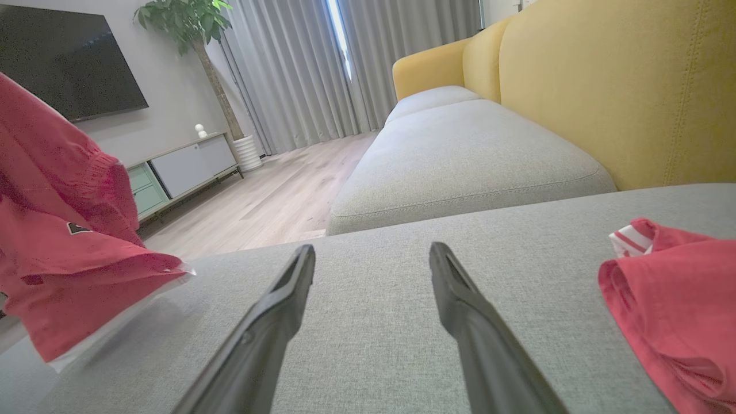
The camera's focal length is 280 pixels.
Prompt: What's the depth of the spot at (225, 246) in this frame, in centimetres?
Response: 147.8 cm.

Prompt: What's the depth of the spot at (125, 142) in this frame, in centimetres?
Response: 216.7 cm.

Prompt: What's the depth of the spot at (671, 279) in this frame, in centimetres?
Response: 16.1 cm.

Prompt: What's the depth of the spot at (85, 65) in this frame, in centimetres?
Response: 187.8 cm.

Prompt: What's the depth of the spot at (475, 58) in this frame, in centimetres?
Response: 168.0 cm.

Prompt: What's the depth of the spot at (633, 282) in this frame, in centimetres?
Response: 16.4 cm.

